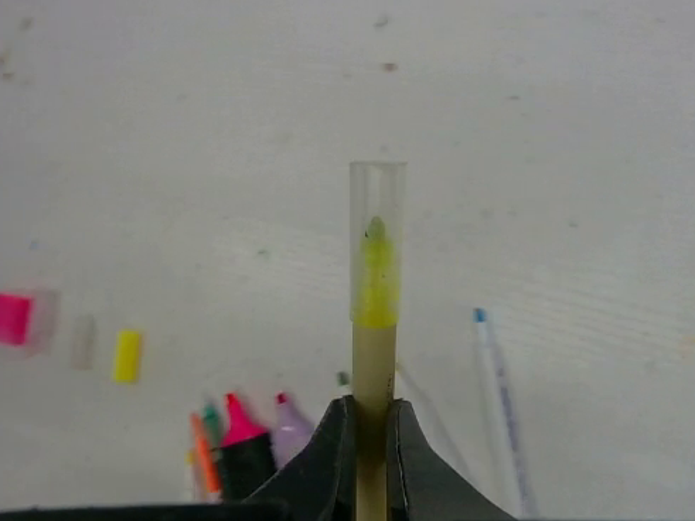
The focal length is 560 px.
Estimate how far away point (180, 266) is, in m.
0.327
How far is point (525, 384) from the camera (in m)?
0.279
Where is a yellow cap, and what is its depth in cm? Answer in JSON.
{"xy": [128, 360], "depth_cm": 32.9}
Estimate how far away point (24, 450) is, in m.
0.342
